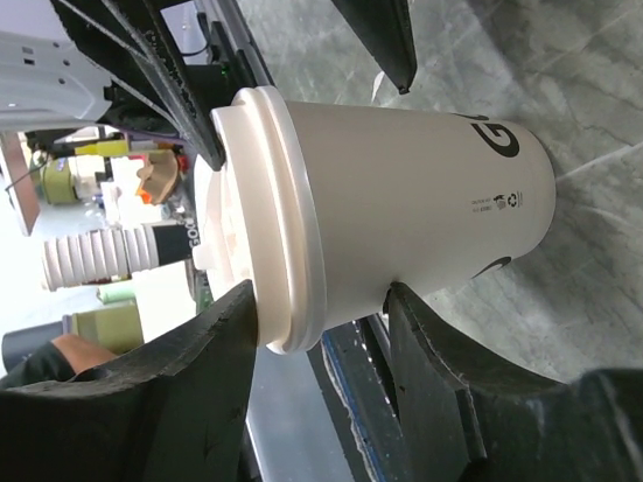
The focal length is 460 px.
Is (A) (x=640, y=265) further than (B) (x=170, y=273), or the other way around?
(B) (x=170, y=273)

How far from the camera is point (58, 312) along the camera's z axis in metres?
2.661

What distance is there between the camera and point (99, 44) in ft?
0.571

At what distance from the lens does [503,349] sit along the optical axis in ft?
0.692

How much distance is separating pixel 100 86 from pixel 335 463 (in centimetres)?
41.9

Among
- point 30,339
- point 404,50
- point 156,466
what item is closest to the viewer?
point 156,466

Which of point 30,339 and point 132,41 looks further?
point 30,339

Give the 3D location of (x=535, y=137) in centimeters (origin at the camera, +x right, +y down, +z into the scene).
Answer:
(8.4, -4.1, 17.5)

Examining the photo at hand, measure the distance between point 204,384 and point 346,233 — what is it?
55 millimetres

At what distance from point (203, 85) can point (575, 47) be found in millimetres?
434

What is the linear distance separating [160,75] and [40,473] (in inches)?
4.87

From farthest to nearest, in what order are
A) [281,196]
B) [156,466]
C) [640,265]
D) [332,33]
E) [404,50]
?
[332,33]
[404,50]
[640,265]
[281,196]
[156,466]

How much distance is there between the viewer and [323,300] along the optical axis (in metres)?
0.125

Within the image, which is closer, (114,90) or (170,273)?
(114,90)

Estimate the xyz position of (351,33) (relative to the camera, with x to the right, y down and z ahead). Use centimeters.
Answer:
(2.0, -13.3, 29.1)

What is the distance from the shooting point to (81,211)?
2988mm

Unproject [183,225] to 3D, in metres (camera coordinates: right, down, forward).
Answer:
(-0.265, -0.030, 0.897)

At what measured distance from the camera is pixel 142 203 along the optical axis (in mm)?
2619

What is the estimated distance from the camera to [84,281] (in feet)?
2.618

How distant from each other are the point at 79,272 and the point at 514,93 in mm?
783

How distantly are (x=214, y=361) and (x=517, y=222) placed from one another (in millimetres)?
117

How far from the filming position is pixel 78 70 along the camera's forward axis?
0.430 m

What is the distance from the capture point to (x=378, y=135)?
0.452 ft
